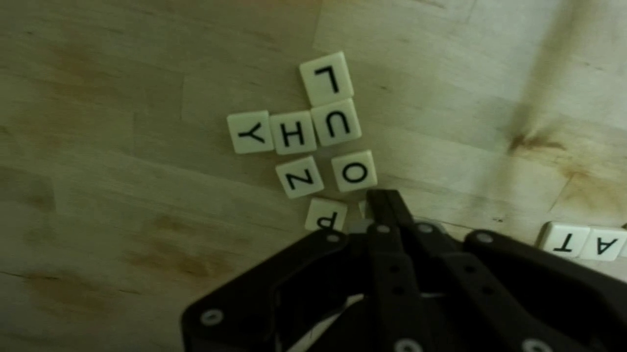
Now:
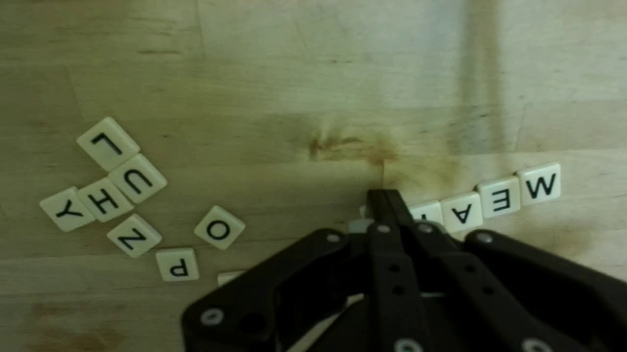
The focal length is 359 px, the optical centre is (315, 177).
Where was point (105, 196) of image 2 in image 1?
[296, 130]
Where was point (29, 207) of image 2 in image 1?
[210, 118]
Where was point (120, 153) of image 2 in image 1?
[336, 92]
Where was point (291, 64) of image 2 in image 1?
[544, 54]
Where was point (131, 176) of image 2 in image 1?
[334, 117]
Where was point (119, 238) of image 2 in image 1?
[287, 175]
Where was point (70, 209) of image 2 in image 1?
[255, 132]
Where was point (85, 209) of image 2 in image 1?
[270, 137]
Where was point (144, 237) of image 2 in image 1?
[311, 181]
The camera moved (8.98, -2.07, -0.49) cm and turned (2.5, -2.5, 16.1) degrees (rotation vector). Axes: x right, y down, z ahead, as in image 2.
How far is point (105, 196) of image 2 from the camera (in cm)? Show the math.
In image 1: (296, 130)
Lens distortion: small
Without the rotation = (296, 130) rotated by (-2.5, 2.5, -16.1) degrees = (302, 151)
Shift in x = 302 - 105 = 197 px
Pixels from centre = 302 - 315 = -13 px
Depth = (focal length * move right - pixels from centre * move ahead) / shift = (359 * 8.98 - (-13) * (-0.49)) / 197 = (3223.82 - 6.37) / 197 = 3217.45 / 197 = 16.3 cm
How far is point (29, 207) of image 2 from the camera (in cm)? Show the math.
In image 1: (210, 118)
Lens distortion: small
Without the rotation = (210, 118) rotated by (-2.5, 2.5, -16.1) degrees = (217, 163)
Shift in x = 217 - 29 = 188 px
Pixels from centre = 217 - 315 = -98 px
Depth = (focal length * move right - pixels from centre * move ahead) / shift = (359 * 8.98 - (-98) * (-0.49)) / 188 = (3223.82 - 48.02) / 188 = 3175.8 / 188 = 16.9 cm
